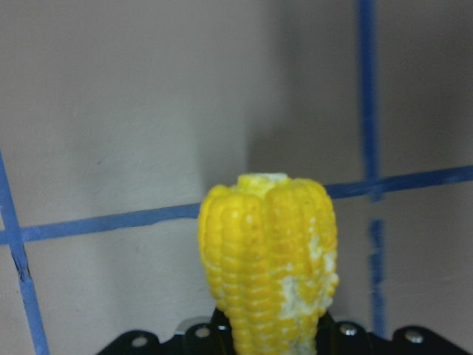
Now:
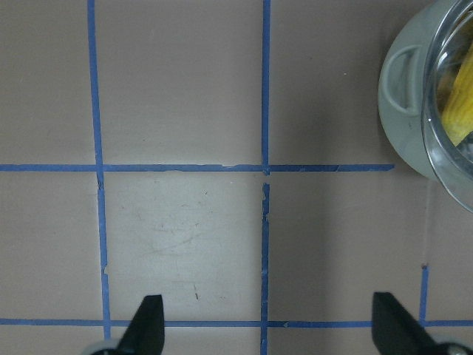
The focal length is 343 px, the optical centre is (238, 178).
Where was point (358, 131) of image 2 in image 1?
out of view
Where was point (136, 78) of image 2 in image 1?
[58, 26]
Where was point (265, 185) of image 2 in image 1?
[373, 222]
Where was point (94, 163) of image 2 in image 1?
[2, 228]
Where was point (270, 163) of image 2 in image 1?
[382, 176]
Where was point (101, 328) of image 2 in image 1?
out of view
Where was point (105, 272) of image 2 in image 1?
out of view
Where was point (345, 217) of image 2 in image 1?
out of view
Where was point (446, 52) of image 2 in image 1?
out of view
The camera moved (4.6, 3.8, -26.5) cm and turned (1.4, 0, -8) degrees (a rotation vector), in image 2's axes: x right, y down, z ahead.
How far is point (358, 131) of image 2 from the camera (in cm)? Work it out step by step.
In image 1: out of view, so can't triangulate
Depth ≈ 48.1 cm
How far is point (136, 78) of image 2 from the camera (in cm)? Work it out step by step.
In image 1: (58, 26)
Lens distortion: small
Without the rotation = (58, 26) rotated by (-1.4, 0, 8) degrees = (82, 13)
Disparity in y = 13 - 78 = -65 px
Pixels from centre = 13 - 178 = -165 px
Depth = (focal length * move down - pixels from centre * move ahead) / disparity = (343 * 3.8 - (-165) * (-26.5)) / (-65) = (1303.4 - 4372.5) / (-65) = -3069.1 / (-65) = 47.2 cm
